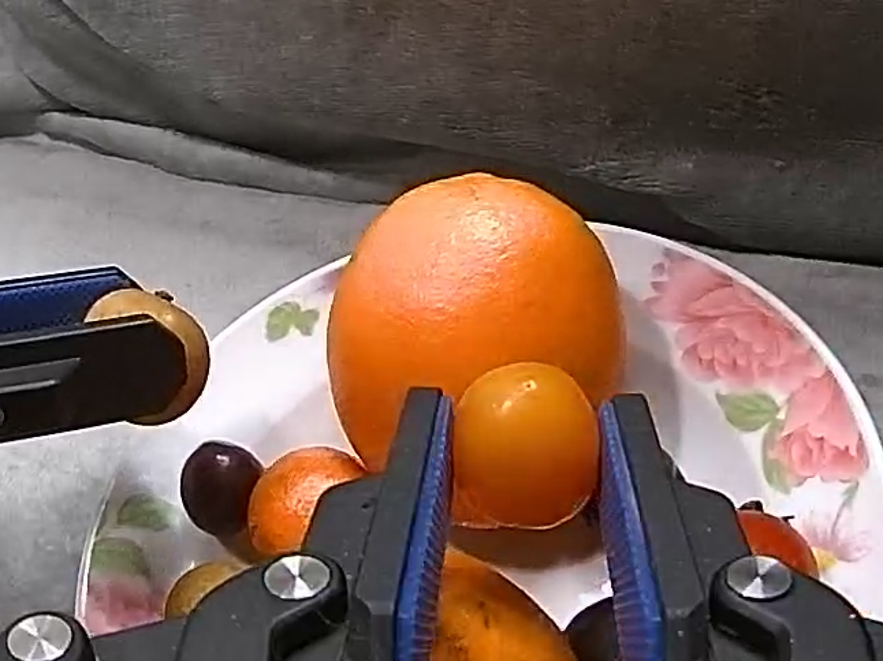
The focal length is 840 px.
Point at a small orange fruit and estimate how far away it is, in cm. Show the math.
Pixel: (526, 429)
Edges: (525, 362), (525, 526)
Span in the image = 526 - 362 = 164 px
Real span: about 2.4 cm
Depth = focal length * real span / span in the image = 840 * 2.4 / 164 = 12.3 cm
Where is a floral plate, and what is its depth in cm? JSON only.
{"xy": [755, 404], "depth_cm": 17.9}
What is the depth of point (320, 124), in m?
0.289
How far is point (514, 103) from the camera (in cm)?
24.0
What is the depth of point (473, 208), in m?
0.170
